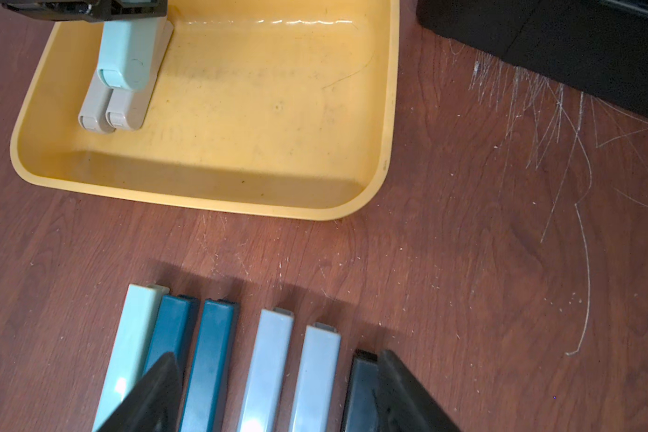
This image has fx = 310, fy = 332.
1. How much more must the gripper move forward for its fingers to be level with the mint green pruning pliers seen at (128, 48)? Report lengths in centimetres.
Looks like 20.3 centimetres.
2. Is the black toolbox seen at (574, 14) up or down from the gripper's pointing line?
For pointing at the black toolbox seen at (574, 14), the required vertical shift in the end effector's frame is up.
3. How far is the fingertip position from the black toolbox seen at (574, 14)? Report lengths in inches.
The fingertips are 12.4 inches from the black toolbox seen at (574, 14).
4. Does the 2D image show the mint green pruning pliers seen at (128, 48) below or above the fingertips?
The mint green pruning pliers seen at (128, 48) appears above the fingertips in the 2D image.
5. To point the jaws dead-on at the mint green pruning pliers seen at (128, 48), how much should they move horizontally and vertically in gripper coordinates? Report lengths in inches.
In the gripper's own frame, pointing the fingers straight at the mint green pruning pliers seen at (128, 48) calls for a shift of 4.8 inches left and 2.9 inches up.
